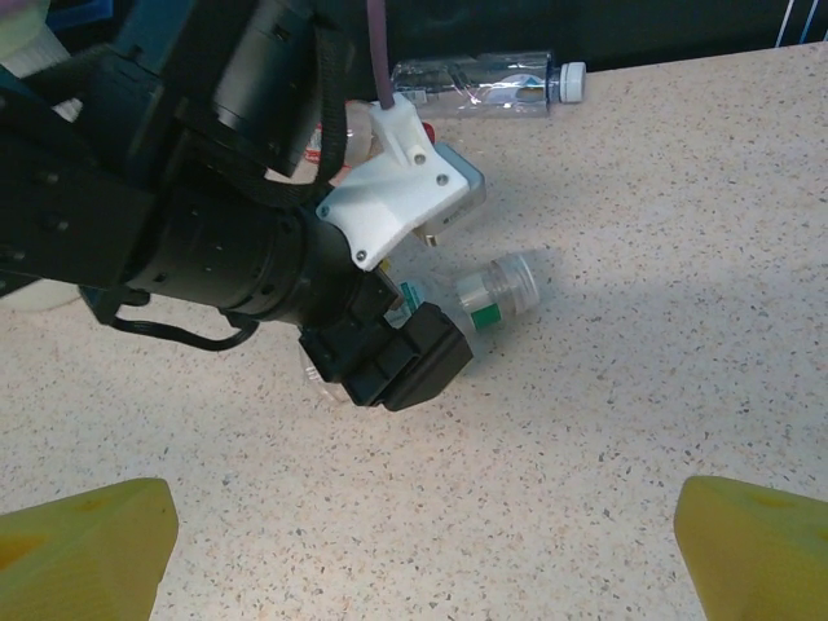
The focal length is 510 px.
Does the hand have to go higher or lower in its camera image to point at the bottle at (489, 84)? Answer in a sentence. Move up in the image.
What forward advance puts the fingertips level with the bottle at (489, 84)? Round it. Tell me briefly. Around 17 inches forward.
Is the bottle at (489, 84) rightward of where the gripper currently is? Yes.
